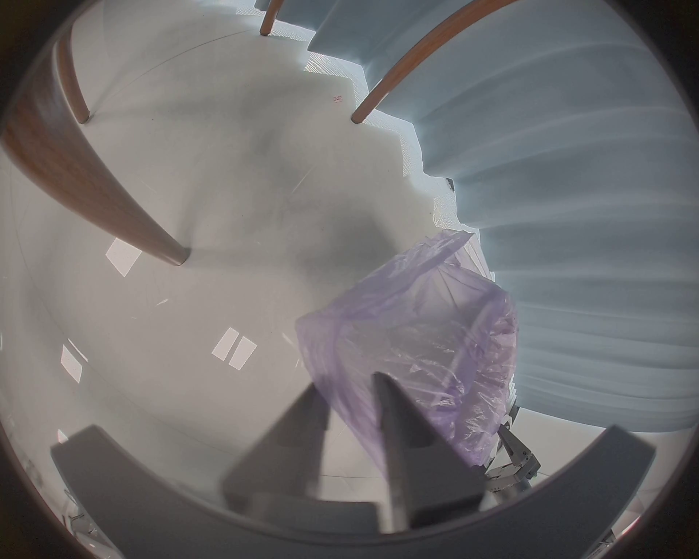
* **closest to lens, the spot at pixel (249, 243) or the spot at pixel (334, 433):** The spot at pixel (249, 243).
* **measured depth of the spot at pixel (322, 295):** 31.2 cm.
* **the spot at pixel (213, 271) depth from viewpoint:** 22.9 cm.
